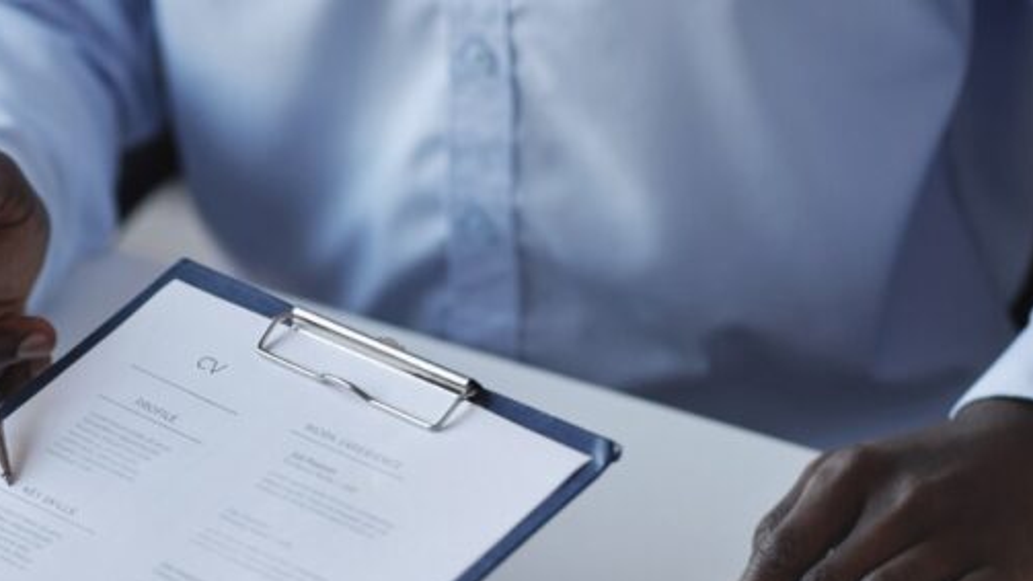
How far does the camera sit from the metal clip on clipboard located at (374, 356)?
43.5 in.
